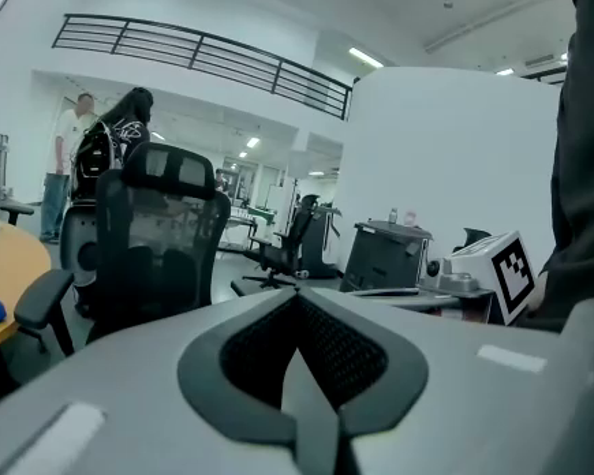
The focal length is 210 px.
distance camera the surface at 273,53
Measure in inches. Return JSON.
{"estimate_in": 107.2}
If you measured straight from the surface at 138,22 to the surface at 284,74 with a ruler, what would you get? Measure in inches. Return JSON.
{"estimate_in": 113.9}
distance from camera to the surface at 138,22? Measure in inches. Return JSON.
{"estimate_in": 66.7}
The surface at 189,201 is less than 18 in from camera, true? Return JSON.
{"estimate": false}
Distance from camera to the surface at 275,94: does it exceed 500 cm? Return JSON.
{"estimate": false}
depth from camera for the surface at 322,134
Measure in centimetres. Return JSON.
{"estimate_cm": 339.4}
